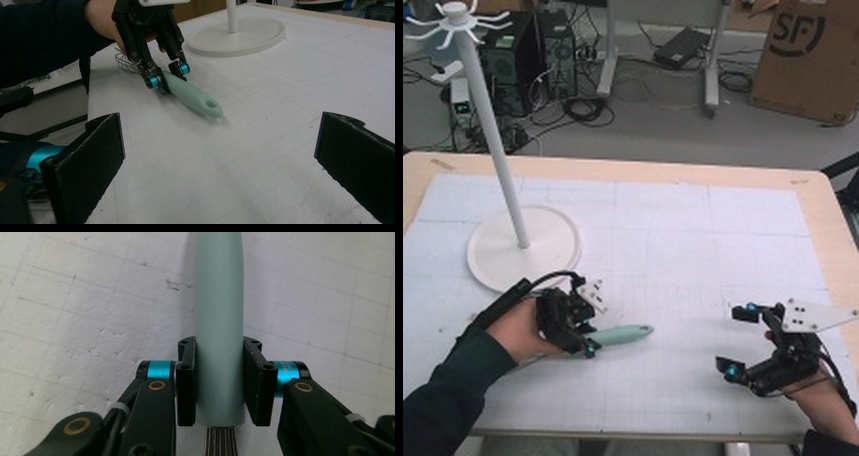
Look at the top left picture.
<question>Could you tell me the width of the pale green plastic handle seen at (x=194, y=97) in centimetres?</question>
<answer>2.5 centimeters</answer>
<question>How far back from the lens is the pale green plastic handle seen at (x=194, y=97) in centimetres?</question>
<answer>23.8 centimeters</answer>
